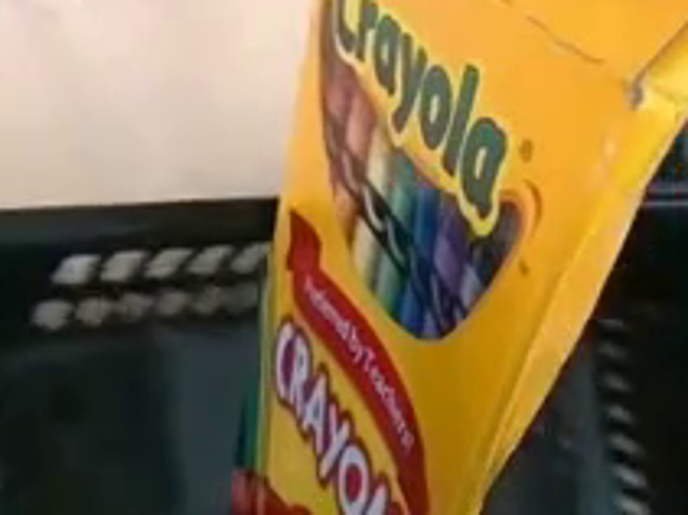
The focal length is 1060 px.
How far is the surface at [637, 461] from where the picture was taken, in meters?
Somewhere near 0.228 meters.

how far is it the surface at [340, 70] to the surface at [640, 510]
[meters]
Approximately 0.143 meters.

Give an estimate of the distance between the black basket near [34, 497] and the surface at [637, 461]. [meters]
Estimated: 0.127 meters.

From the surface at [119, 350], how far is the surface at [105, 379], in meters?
I get 0.006 meters.

